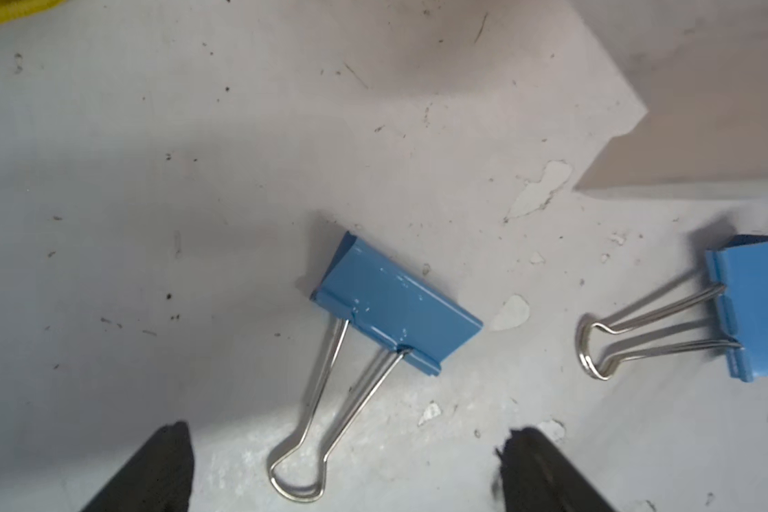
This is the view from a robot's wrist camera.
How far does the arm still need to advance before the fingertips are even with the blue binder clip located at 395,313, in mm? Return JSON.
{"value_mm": 58}
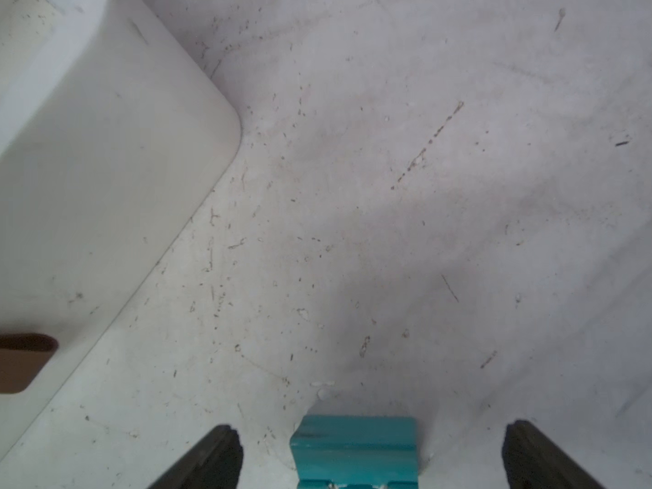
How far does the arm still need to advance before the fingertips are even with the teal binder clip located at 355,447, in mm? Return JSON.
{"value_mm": 17}
